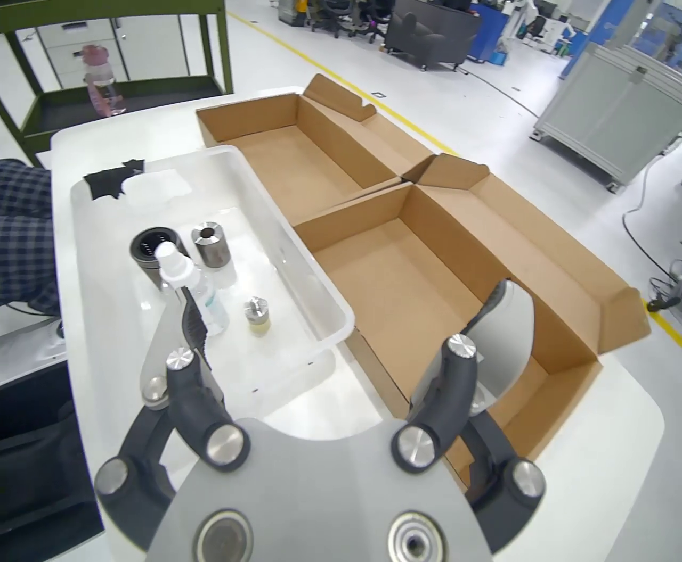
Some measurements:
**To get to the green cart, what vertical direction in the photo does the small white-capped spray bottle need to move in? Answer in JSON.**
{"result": "up"}

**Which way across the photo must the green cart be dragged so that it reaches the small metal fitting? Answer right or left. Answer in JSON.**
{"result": "right"}

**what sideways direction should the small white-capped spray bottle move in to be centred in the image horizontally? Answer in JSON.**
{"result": "right"}

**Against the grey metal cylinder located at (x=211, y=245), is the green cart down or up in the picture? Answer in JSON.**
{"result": "up"}

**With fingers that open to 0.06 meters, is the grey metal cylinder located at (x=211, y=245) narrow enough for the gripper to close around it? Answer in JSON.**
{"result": true}

